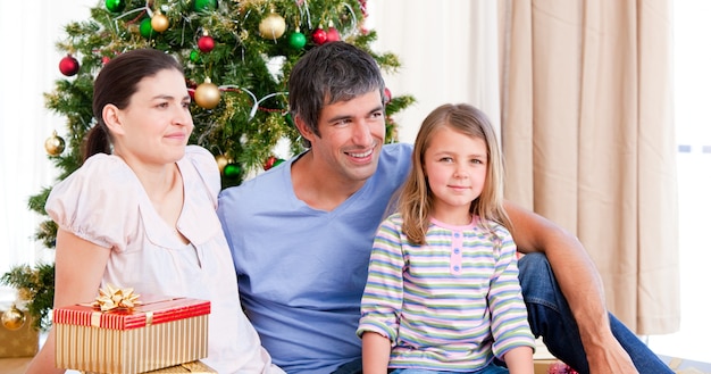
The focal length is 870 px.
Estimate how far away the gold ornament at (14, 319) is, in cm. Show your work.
Edge pixels: (21, 310), (4, 327)
True span ≈ 8.0 cm
Span in pixels = √((21 − 4)² + (327 − 310)²) = 24 px
Depth = focal length × true span / span in pixels = 870 × 8.0 / 24 = 290.0 cm
